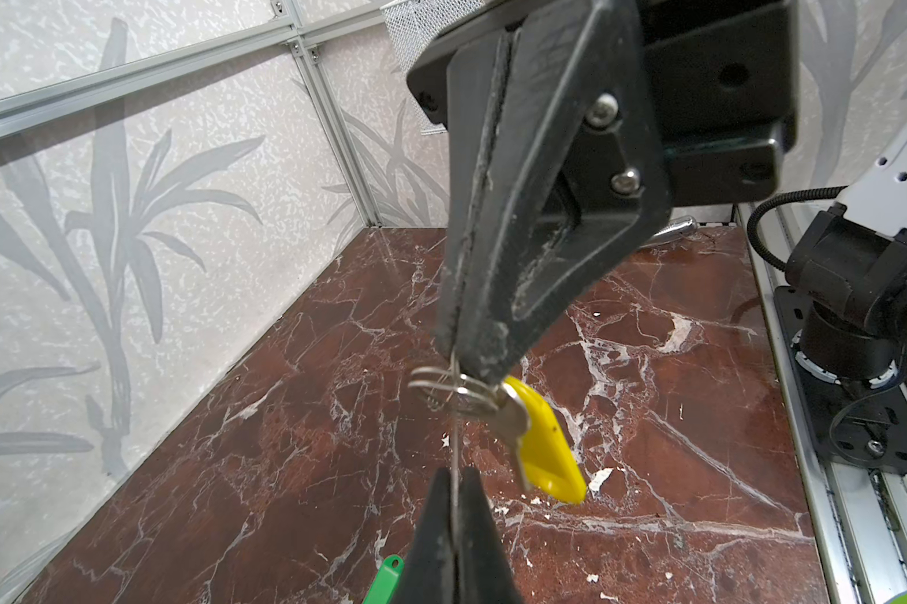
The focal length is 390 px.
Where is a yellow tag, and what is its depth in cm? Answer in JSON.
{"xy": [558, 464], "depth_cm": 10.9}
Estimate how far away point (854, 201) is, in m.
0.293
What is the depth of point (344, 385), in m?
0.527
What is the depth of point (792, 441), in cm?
34.1
